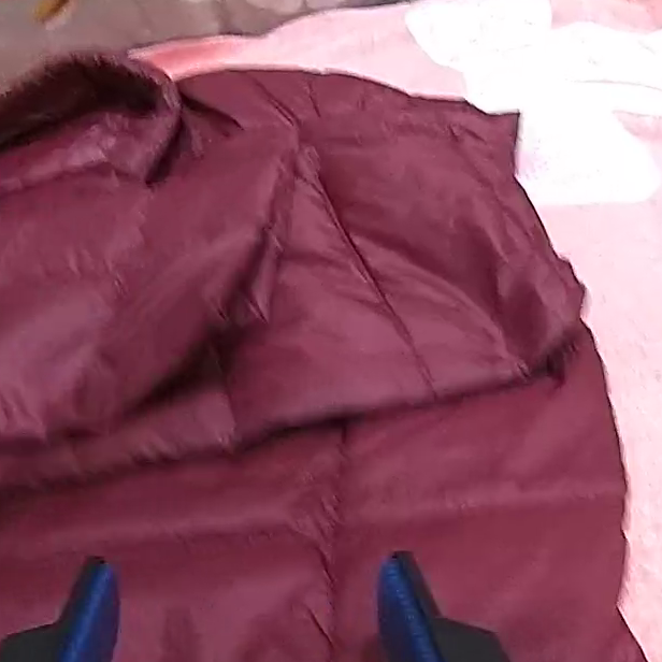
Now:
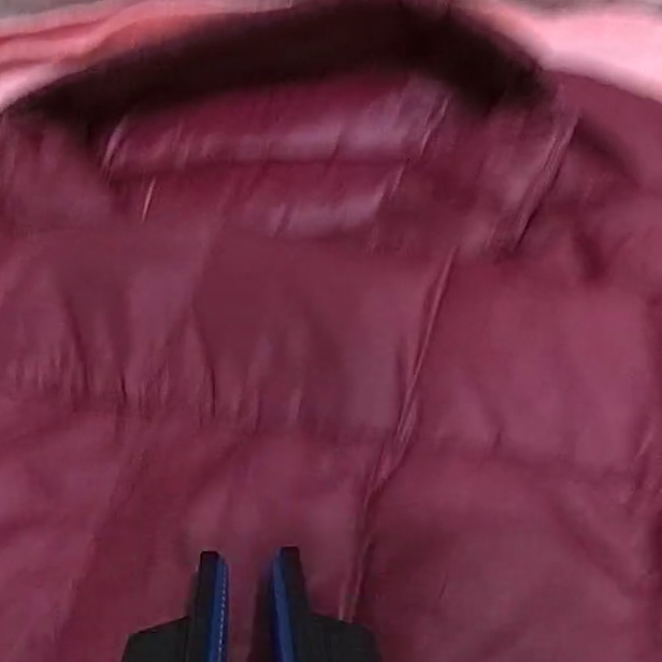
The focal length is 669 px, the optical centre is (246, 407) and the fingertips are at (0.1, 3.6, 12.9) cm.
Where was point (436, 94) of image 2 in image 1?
[121, 117]
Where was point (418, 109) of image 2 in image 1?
[108, 130]
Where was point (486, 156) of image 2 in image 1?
[134, 147]
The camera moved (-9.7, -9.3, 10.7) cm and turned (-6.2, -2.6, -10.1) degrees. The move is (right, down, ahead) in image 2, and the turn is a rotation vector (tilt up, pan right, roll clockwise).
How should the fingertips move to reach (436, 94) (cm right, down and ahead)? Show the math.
In image 1: (121, 117)
Lens distortion: too large to triangulate
Depth ≈ 23.2 cm
Right of the camera ≈ 7.4 cm
Down from the camera ≈ -12.2 cm
From the fingertips = (right, down, depth) − fingertips = (7.4, -12.2, 23.2) − (0.1, 3.6, 12.9) = (7.3, -15.8, 10.3) cm
Between the fingers? no
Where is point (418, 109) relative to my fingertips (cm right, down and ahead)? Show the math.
In image 1: (108, 130)
Lens distortion: too large to triangulate
Depth ≈ 23.3 cm
Right of the camera ≈ 6.6 cm
Down from the camera ≈ -11.5 cm
From the fingertips = (right, down, depth) − fingertips = (6.6, -11.5, 23.3) − (0.1, 3.6, 12.9) = (6.5, -15.1, 10.4) cm
Between the fingers? no
